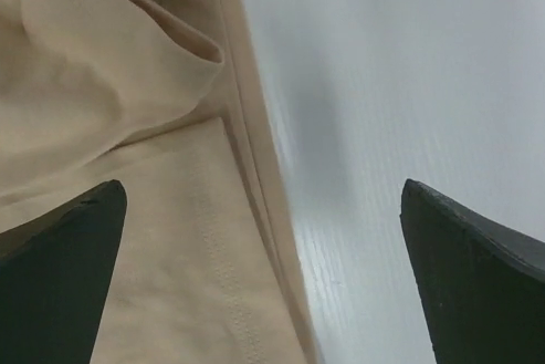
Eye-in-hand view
**Is the gripper's aim off the cloth at <29, 62> by no more than 4 cm? True or false?**
false

**If the hand keeps moving straight where it points, how far until the fingertips are level with the cloth at <29, 62>? Answer in centimeters. Digits only.**
6

